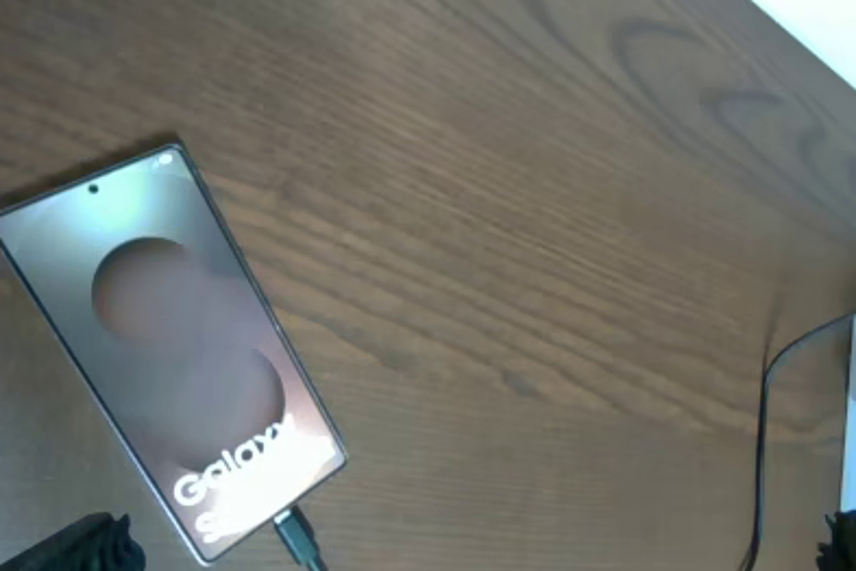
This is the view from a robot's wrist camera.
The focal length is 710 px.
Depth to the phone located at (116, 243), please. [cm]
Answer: Approximately 27.9 cm.
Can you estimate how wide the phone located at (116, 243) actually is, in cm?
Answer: Probably around 7.7 cm.
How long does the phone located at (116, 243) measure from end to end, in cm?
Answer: Somewhere around 16.1 cm.
